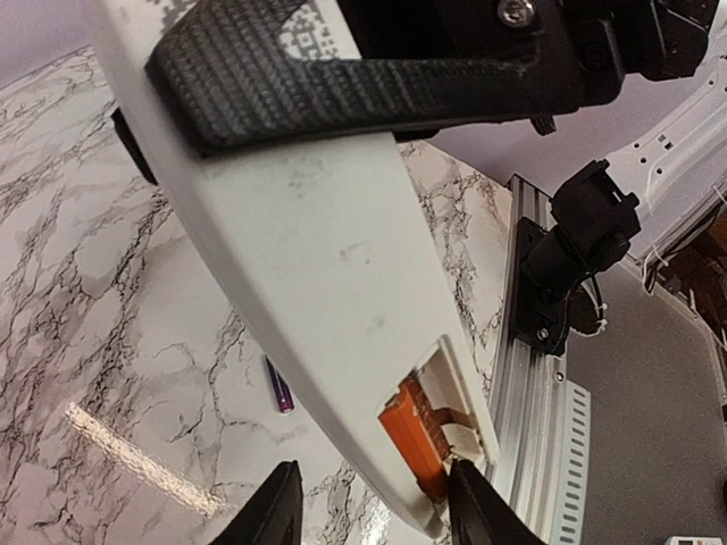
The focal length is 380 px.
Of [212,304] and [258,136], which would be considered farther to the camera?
[212,304]

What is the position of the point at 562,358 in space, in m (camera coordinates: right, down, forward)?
(0.201, 0.081, 0.363)

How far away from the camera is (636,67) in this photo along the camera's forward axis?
0.225ft

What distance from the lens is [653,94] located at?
16.13 inches

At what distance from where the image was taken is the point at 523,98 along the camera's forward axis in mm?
62

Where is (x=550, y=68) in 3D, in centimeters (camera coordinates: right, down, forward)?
(3.5, -4.2, 6.2)

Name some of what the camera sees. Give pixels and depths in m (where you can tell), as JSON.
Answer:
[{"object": "black battery", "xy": [278, 386]}, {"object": "remote control", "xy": [307, 250], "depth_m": 0.055}, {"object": "orange battery", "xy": [411, 437], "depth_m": 0.077}]

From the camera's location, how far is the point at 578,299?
433mm

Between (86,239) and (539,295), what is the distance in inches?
17.29

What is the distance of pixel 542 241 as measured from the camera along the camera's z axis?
38.5 cm

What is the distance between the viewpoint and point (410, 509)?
8.2 cm

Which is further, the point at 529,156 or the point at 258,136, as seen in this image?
the point at 529,156

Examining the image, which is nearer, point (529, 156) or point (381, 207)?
point (381, 207)

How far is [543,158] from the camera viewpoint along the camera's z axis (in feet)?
1.751

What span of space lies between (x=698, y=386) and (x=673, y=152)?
420 mm

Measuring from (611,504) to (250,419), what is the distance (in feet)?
1.103

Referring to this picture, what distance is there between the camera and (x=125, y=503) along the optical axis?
0.557 ft

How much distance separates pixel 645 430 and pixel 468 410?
16.24 inches
